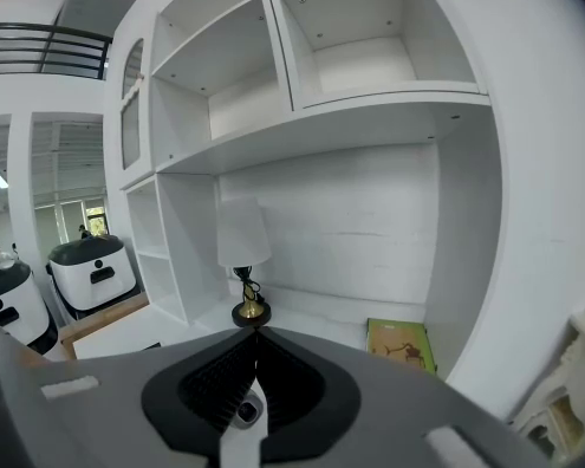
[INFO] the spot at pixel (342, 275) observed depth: 53.4 centimeters
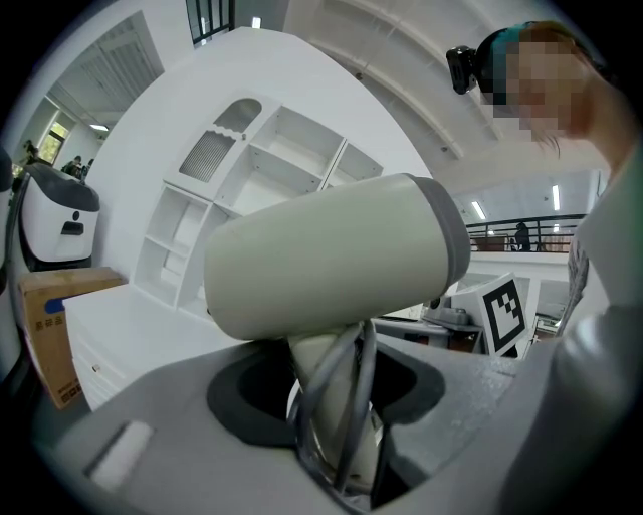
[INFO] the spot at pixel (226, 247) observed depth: 7.2 centimeters
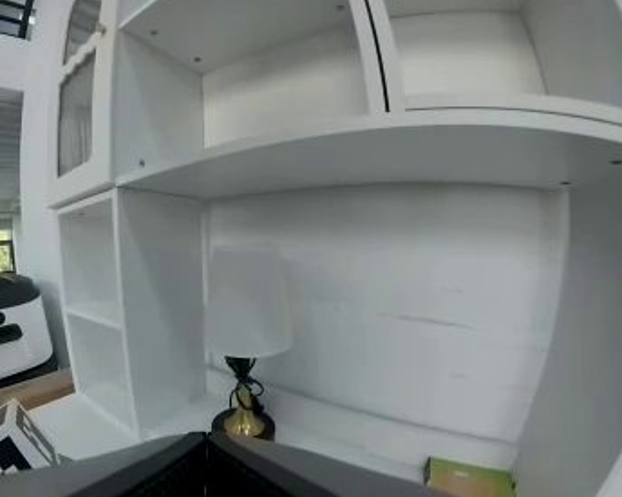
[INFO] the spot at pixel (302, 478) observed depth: 6.2 centimeters
